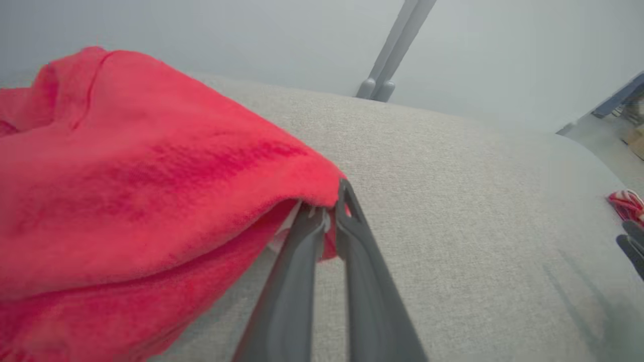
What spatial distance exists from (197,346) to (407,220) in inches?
7.53

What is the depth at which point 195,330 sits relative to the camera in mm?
145

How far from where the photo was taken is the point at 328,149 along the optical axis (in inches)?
10.38

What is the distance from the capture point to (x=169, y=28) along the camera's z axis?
0.477m

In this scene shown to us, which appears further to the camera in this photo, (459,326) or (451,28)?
(451,28)

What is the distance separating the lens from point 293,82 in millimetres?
627

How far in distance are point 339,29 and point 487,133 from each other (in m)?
0.374

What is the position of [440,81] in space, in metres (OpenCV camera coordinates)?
(0.348, -0.270, 0.711)

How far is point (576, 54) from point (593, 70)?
0.151 meters

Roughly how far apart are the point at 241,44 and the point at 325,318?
558 mm

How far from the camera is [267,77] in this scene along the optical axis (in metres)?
0.606

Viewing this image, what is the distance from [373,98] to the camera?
0.723 m

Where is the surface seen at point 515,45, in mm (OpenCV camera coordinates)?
(527, -348, 643)

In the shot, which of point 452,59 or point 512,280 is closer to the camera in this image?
point 512,280

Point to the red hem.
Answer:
[150, 171]

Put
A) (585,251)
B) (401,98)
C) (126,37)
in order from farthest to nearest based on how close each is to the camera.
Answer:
(401,98)
(126,37)
(585,251)

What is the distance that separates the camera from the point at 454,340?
184 mm

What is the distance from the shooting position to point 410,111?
38.2 centimetres
